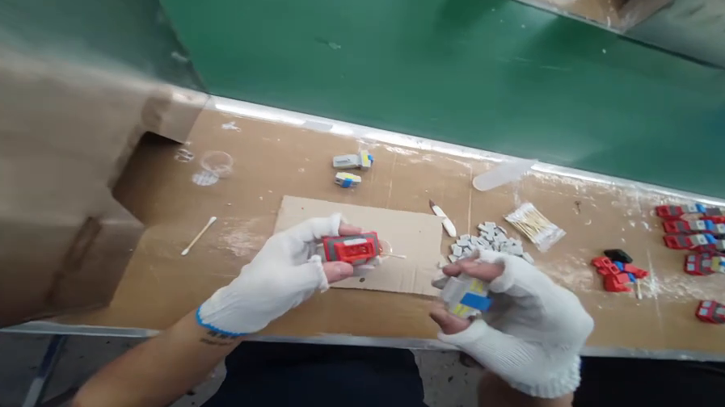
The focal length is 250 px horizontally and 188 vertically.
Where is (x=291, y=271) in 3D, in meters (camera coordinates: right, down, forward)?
(-0.054, 0.069, 0.184)

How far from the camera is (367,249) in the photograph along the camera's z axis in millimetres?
209

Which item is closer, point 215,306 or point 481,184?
point 215,306

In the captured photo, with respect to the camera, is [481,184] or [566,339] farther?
[481,184]

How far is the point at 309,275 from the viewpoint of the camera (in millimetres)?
177

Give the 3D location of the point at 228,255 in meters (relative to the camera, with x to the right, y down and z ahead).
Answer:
(-0.172, 0.089, 0.312)

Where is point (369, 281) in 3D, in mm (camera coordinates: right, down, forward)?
(10, 142, 333)

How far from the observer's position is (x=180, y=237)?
1.005 feet

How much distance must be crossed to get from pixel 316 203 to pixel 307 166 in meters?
0.08

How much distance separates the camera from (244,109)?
403 millimetres

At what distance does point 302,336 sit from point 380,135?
403 millimetres

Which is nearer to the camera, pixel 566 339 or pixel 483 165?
pixel 566 339

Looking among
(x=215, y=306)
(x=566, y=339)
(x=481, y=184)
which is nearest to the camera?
(x=566, y=339)

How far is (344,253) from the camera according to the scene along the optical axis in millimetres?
203

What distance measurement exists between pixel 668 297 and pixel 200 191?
828 millimetres

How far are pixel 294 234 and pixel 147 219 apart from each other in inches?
9.27

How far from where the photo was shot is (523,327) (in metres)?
0.15

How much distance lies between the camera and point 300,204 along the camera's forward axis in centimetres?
35.2

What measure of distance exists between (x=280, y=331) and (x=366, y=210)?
0.24 m

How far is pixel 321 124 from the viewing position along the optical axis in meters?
0.42

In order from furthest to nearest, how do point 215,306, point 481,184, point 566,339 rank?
point 481,184 → point 215,306 → point 566,339

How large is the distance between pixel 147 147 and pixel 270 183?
174mm

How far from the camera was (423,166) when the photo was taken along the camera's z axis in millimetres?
429
